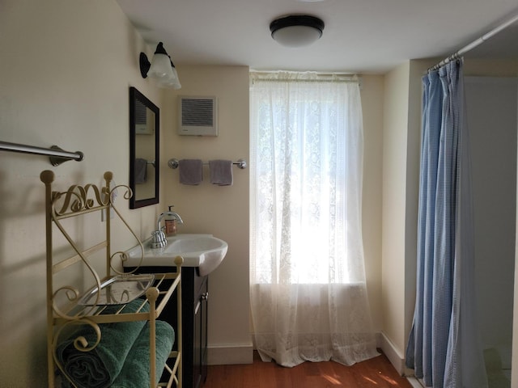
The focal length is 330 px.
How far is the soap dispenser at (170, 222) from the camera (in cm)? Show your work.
Endpoints: (170, 205), (170, 236)
Physical span ≈ 21.3 cm
Span in pixels = 236 - 205 = 31 px
Depth = focal length · physical span / span in pixels = 330 · 21.3 / 31 = 226.7 cm
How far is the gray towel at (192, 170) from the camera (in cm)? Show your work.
Endpoints: (190, 159), (190, 185)
Physical span ≈ 19.1 cm
Span in pixels = 185 - 159 = 26 px
Depth = focal length · physical span / span in pixels = 330 · 19.1 / 26 = 242.4 cm
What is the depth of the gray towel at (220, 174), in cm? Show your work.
Endpoints: (220, 159), (220, 185)
Physical span ≈ 19.1 cm
Span in pixels = 185 - 159 = 26 px
Depth = focal length · physical span / span in pixels = 330 · 19.1 / 26 = 242.4 cm
